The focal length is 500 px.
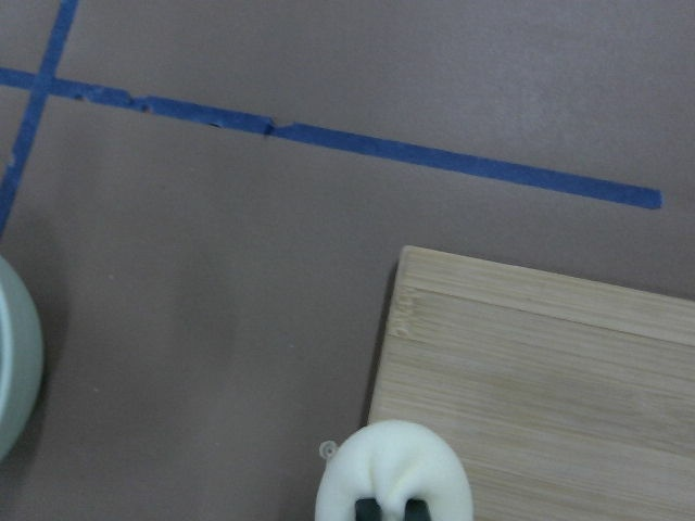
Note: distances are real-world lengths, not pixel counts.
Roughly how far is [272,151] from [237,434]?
140mm

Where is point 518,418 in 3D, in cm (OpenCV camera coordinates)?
(7.3, 6.9, 21.5)

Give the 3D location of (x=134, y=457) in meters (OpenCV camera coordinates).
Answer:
(-0.101, 0.094, 0.236)

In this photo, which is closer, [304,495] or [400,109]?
[304,495]

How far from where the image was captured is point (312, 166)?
0.255 meters

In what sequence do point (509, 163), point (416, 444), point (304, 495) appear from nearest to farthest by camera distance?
point (416, 444)
point (304, 495)
point (509, 163)

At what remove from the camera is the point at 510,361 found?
0.220m

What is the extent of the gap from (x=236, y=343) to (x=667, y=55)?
0.857 feet

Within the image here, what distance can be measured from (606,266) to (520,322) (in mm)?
55

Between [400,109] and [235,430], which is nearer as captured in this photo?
[235,430]

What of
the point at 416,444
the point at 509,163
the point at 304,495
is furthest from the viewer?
the point at 509,163

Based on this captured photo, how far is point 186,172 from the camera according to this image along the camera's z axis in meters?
0.258

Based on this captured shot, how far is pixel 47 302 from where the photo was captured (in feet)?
0.821

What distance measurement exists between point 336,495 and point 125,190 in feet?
0.608

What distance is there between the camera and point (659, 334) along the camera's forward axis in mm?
219

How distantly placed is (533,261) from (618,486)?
0.336 feet

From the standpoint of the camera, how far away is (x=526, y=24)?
0.860 feet

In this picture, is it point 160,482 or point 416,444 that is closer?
point 416,444

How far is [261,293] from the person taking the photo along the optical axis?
24.6cm

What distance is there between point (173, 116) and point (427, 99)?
133 millimetres

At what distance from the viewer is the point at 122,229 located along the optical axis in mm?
255

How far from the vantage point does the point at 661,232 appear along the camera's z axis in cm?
24.1

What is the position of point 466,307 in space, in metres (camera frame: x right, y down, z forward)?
(0.053, 0.022, 0.225)
